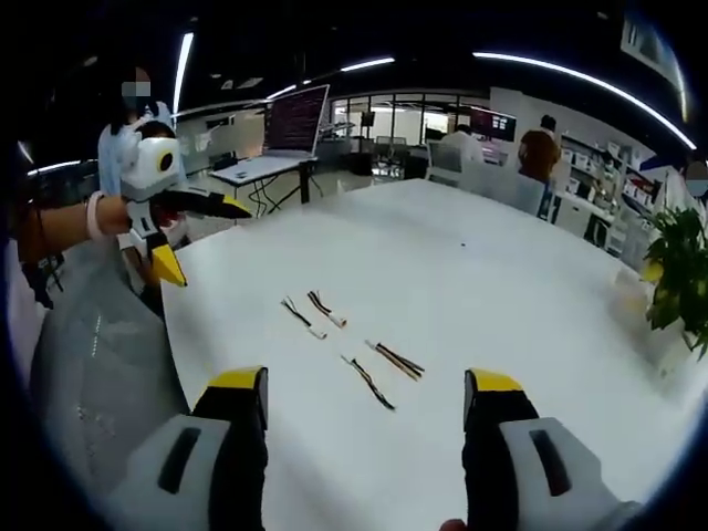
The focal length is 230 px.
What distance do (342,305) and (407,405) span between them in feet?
0.575

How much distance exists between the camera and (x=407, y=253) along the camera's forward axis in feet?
1.569

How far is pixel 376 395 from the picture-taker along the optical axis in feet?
0.735

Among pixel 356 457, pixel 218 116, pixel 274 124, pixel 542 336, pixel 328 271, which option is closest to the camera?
pixel 356 457

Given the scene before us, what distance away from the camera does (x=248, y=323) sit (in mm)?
300

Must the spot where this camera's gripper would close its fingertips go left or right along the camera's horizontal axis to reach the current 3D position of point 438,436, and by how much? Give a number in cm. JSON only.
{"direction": "right", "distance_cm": 6.5}

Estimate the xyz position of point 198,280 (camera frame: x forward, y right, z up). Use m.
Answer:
(0.375, -0.316, -0.019)

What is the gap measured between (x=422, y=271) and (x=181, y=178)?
42.3 cm

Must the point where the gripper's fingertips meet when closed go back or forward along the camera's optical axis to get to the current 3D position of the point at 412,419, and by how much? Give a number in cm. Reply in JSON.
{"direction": "forward", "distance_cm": 7.1}

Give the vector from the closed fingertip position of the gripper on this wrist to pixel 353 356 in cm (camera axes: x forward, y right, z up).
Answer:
(14.0, -2.1, -4.8)

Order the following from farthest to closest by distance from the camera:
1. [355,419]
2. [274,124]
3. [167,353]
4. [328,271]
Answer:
[274,124] > [328,271] > [167,353] > [355,419]

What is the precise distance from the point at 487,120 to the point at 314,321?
3789 mm

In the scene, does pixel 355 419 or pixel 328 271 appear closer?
pixel 355 419

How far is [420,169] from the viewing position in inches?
159.70

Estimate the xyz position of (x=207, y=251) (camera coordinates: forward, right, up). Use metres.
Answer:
(0.471, -0.367, 0.045)

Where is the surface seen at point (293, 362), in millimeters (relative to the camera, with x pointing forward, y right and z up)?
(255, -80, -109)

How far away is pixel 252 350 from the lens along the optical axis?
0.263m

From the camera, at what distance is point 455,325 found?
1.022 ft

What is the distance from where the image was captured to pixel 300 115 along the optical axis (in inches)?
24.50

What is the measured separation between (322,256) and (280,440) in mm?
348

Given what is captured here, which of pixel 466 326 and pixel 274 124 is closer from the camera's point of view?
pixel 466 326

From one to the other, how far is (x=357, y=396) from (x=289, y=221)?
515mm

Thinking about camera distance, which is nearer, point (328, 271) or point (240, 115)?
point (328, 271)

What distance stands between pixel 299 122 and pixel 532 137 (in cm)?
251.2

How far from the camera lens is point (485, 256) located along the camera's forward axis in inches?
19.13

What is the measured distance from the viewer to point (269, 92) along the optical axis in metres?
4.099

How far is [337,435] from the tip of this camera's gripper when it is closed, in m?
0.122
